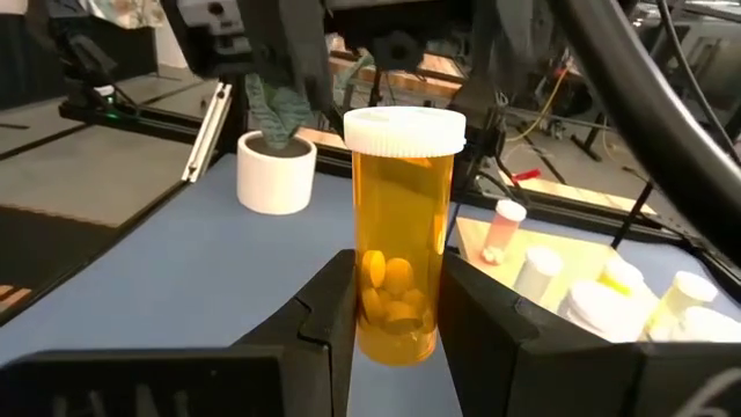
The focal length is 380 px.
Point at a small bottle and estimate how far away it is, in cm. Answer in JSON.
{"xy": [511, 214], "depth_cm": 34.4}
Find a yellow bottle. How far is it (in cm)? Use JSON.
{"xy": [405, 140], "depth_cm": 7.7}
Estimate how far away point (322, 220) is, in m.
0.468
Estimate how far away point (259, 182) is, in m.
0.439
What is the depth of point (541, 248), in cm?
29.0
